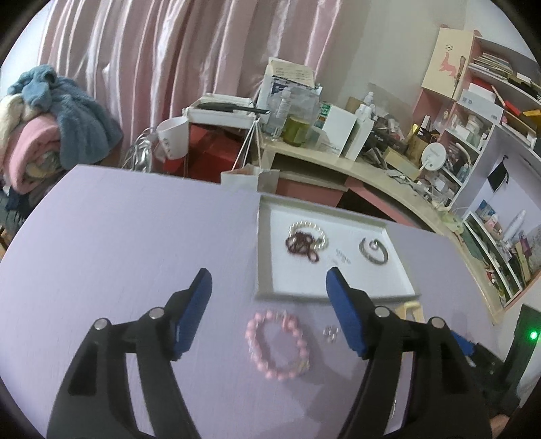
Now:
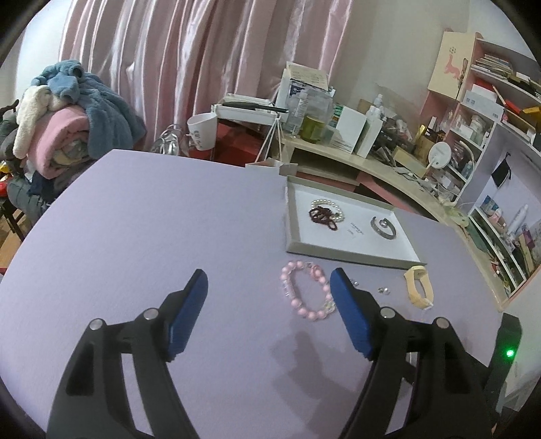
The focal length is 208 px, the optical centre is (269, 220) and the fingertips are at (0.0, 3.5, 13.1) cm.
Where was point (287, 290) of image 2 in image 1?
[252, 352]
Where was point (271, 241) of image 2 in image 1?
[241, 280]
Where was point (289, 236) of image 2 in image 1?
[256, 281]
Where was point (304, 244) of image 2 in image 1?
[277, 287]
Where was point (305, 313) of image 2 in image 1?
[273, 376]
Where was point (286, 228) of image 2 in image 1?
[256, 268]
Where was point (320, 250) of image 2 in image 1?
[296, 293]
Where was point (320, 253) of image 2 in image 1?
[296, 297]
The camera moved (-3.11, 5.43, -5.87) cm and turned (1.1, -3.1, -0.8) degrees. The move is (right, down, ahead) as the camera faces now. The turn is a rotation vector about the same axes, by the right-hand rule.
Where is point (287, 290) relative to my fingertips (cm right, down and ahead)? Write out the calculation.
Same point in image 1: (252, 352)
Lens distortion: too large to triangulate
Depth ≈ 24.1 cm
Right of the camera ≈ 2.1 cm
Down from the camera ≈ 8.4 cm
Offset = (right, down, depth) − fingertips = (2.1, 8.4, 24.1) − (0.0, 3.5, 13.1) = (2.1, 4.9, 11.0) cm
Between the fingers? no
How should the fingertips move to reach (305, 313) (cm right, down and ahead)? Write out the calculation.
Same point in image 1: (273, 376)
Lens distortion: too large to triangulate
Depth ≈ 22.5 cm
Right of the camera ≈ 4.2 cm
Down from the camera ≈ 10.9 cm
Offset = (right, down, depth) − fingertips = (4.2, 10.9, 22.5) − (0.0, 3.5, 13.1) = (4.2, 7.4, 9.4) cm
Between the fingers? no
